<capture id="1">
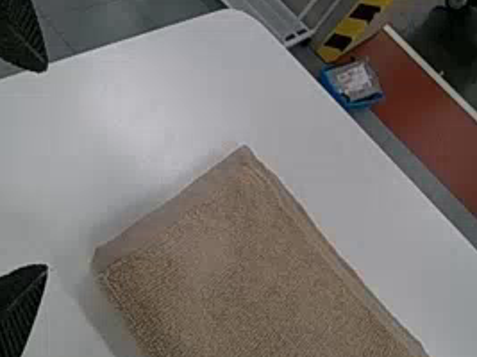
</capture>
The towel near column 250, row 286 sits 0.27 m from the camera.
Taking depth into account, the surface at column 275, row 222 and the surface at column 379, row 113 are 1.98 m apart.
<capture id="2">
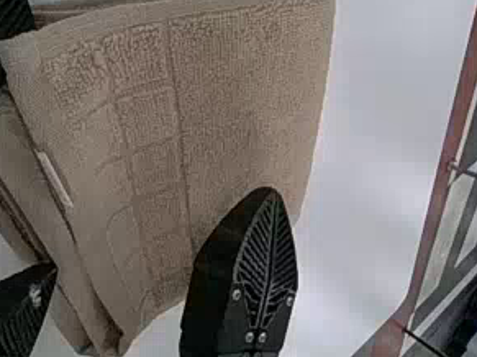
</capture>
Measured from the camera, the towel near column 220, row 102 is 0.20 m away.
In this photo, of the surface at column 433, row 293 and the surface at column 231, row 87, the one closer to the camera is the surface at column 231, row 87.
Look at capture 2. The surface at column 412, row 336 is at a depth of 4.98 m.
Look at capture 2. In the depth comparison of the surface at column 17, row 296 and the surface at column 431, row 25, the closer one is the surface at column 17, row 296.
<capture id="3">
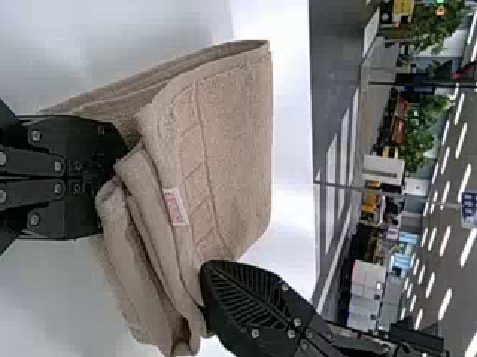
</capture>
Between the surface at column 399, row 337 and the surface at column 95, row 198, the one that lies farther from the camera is the surface at column 399, row 337.
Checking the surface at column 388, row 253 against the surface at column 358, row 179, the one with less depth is the surface at column 358, row 179.
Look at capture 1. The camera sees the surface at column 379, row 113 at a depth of 2.10 m.
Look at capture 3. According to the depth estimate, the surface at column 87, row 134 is 0.16 m from the camera.
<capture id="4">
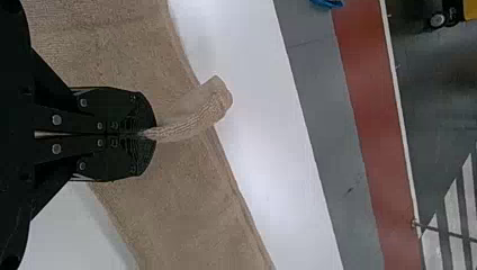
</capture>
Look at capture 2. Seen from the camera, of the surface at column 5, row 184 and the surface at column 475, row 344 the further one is the surface at column 475, row 344.
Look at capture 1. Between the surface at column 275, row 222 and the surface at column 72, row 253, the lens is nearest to the surface at column 72, row 253.
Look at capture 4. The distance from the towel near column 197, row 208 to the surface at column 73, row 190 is 0.15 m.
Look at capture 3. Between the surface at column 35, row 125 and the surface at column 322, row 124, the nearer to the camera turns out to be the surface at column 35, row 125.
